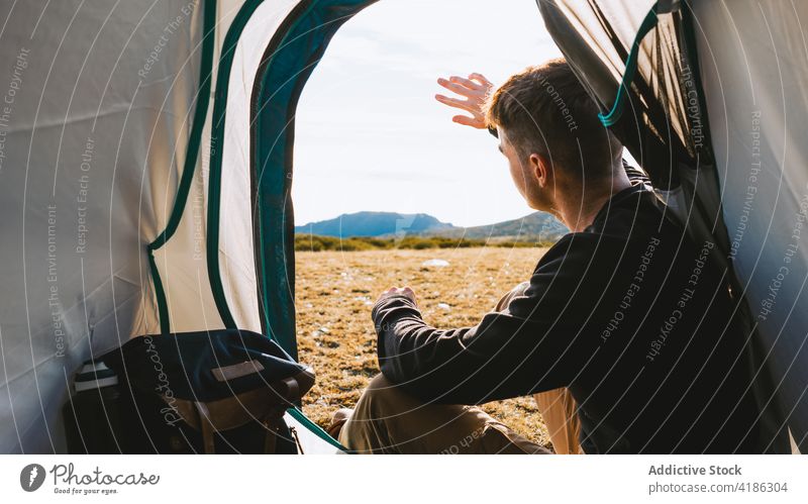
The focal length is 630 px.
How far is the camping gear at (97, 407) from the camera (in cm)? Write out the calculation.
Edge pixels: (94, 361), (94, 454)
Actual size ≈ 19.1 cm
Size in the image = 454 - 361 = 93 px
Distance = focal length · actual size / size in the image = 630 · 19.1 / 93 = 129.4 cm
